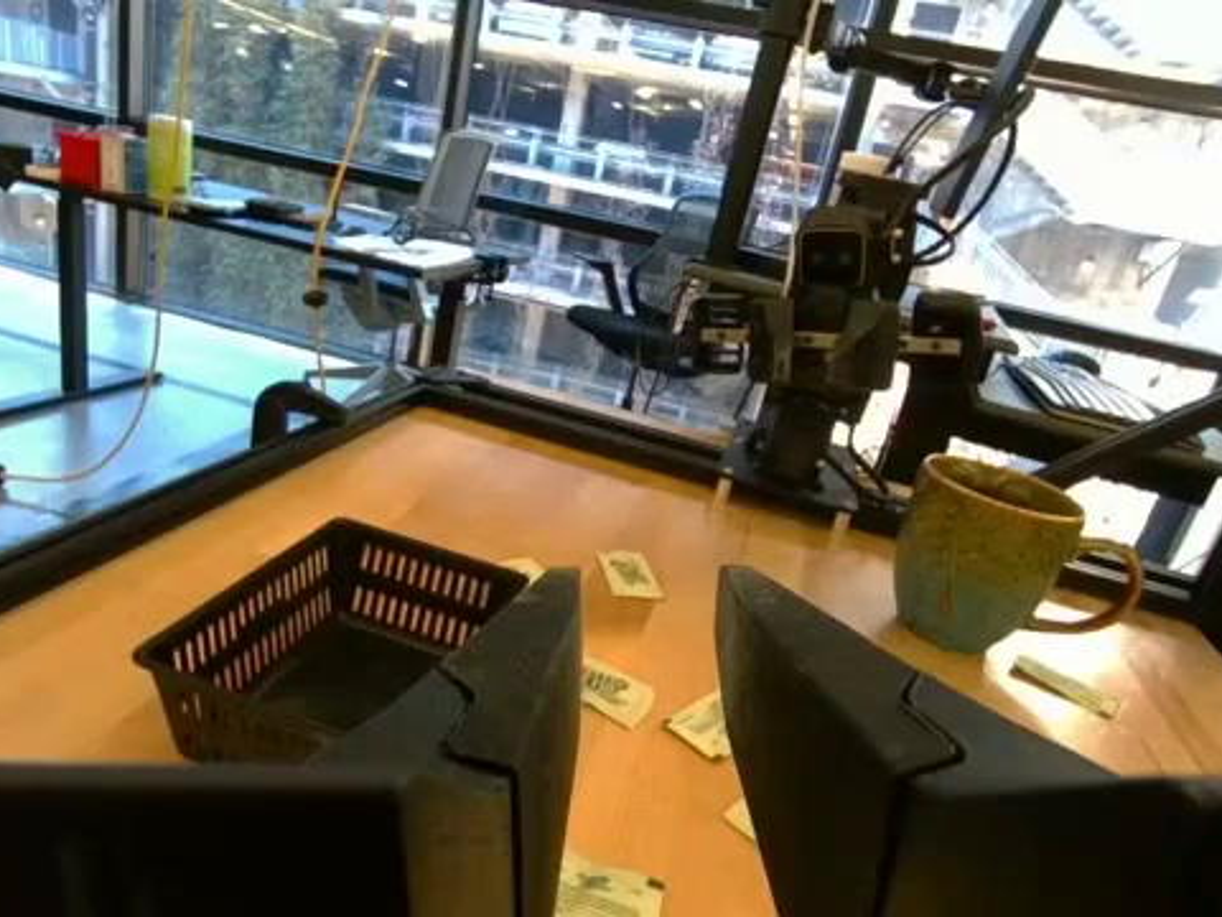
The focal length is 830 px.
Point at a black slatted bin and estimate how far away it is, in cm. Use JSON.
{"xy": [291, 658], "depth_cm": 40.3}
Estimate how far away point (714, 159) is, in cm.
316.9
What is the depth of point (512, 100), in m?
3.264
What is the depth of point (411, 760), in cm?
6.0
